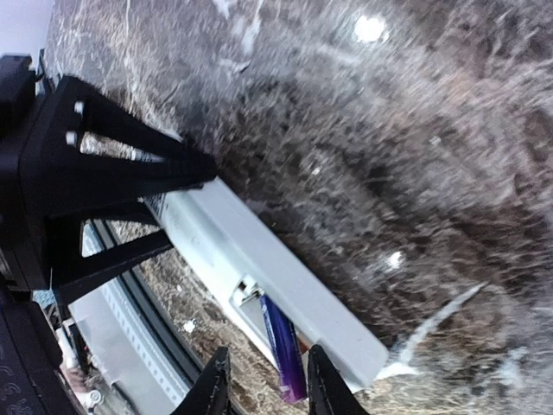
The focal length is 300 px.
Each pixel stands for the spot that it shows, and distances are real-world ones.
From pixel (x=364, y=340) to pixel (x=100, y=125) it is 135 millimetres.
Relative to the camera, pixel (x=446, y=273) sits at a depth of 81 millimetres.
Seen from the camera, pixel (x=100, y=125) lies at a depth of 109 millimetres.
Between pixel (x=232, y=181) and pixel (x=368, y=20), the one more in the foreground is pixel (x=368, y=20).
Measured from the camera, pixel (x=389, y=278) is 94 millimetres away.
